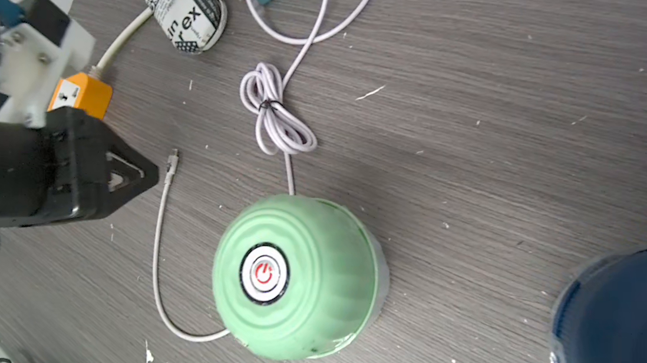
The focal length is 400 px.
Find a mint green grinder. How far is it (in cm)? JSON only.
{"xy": [300, 269], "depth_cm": 19.1}
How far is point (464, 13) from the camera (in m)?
0.29
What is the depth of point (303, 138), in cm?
33.5
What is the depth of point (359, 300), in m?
0.20
